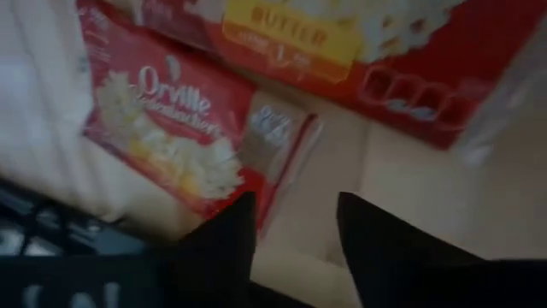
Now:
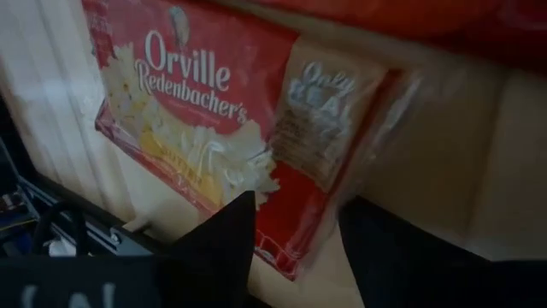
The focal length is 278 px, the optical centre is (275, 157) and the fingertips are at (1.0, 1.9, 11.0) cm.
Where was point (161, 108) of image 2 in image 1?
[150, 122]
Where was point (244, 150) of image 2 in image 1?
[218, 156]
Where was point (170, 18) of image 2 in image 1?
[165, 61]
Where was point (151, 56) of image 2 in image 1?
[145, 83]
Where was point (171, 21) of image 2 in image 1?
[166, 64]
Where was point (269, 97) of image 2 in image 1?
[237, 123]
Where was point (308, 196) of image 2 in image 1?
[262, 186]
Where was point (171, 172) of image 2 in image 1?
[155, 171]
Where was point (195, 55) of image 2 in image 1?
[183, 88]
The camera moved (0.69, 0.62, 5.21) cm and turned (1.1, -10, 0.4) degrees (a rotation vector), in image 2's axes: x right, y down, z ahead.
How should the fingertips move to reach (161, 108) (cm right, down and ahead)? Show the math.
Same point in image 1: (150, 122)
Lens distortion: small
With the camera's turn undone = (150, 122) rotated by (-1.1, 10, -0.4) degrees = (205, 130)
Parallax in x = 205 - 161 = 44 px
Pixels from centre = 205 - 275 = -70 px
Depth = (focal length * move right - pixels from centre * move ahead) / parallax = (278 * 0.69 - (-70) * 5.21) / 44 = (191.82 - (-364.7)) / 44 = 556.52 / 44 = 12.6 cm
Right of the camera = (x - centre x) * depth / focal length = (161 - 275) * 12.6 / 278 = -5.2 cm
Down from the camera = (y - centre y) * depth / focal length = (108 - 157) * 12.6 / 278 = -2.2 cm
Offset = (right, down, depth) - fingertips = (-5.2, -2.2, 12.6) - (1.0, 1.9, 11.0) = (-6.2, -4.1, 1.6) cm
Between the fingers? no
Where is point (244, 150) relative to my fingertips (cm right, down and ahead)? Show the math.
Same point in image 1: (218, 156)
Lens distortion: small
With the camera's turn undone = (218, 156) rotated by (-1.1, 10, -0.4) degrees = (267, 162)
Parallax in x = 267 - 244 = 23 px
Pixels from centre = 267 - 275 = -8 px
Depth = (focal length * move right - pixels from centre * move ahead) / parallax = (278 * 0.69 - (-8) * 5.21) / 23 = (191.82 - (-41.68)) / 23 = 233.5 / 23 = 10.2 cm
Right of the camera = (x - centre x) * depth / focal length = (244 - 275) * 10.2 / 278 = -1.1 cm
Down from the camera = (y - centre y) * depth / focal length = (150 - 157) * 10.2 / 278 = -0.3 cm
Offset = (right, down, depth) - fingertips = (-1.1, -0.3, 10.2) - (1.0, 1.9, 11.0) = (-2.1, -2.2, -0.8) cm
Between the fingers? no
